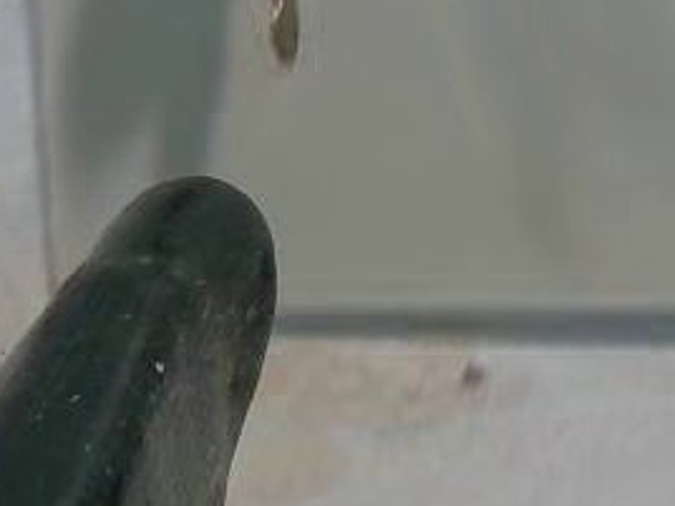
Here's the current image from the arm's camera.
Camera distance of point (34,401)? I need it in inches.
2.7 inches
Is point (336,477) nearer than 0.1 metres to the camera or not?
No
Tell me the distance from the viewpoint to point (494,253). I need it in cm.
21.2 centimetres
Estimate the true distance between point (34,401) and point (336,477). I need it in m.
0.174 metres
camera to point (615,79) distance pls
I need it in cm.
19.6 centimetres
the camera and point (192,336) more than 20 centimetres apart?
No
